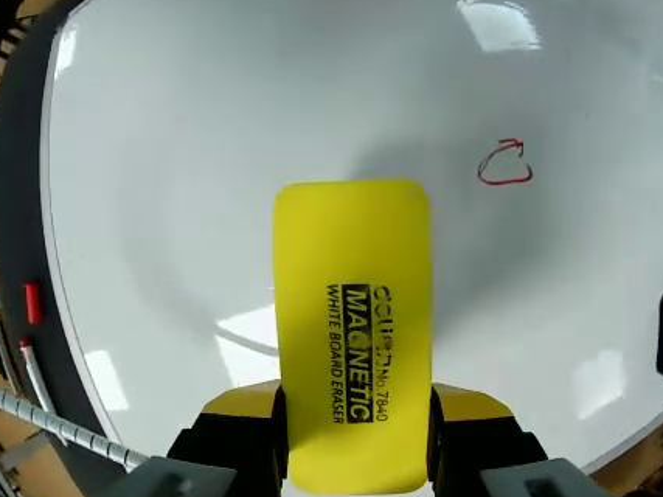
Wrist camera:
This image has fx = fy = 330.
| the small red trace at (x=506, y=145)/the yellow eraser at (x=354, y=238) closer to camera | yellow eraser |
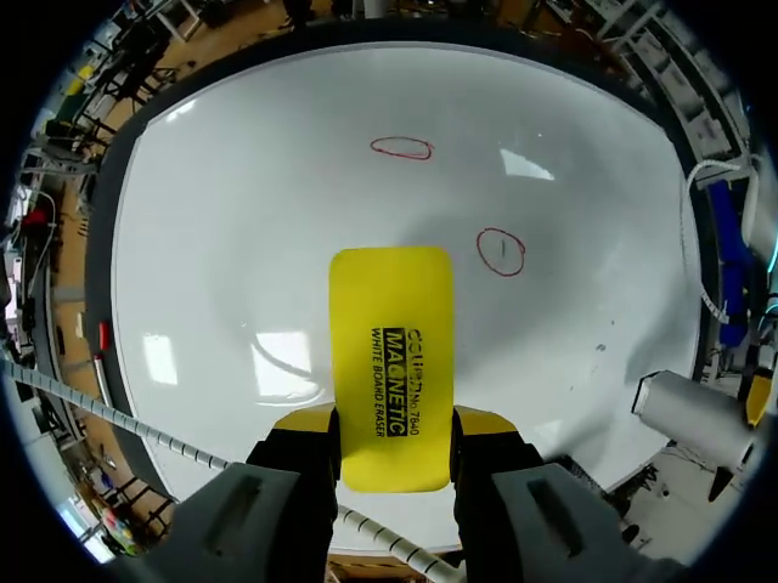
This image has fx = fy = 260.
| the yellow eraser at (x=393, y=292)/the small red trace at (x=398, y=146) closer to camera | yellow eraser |
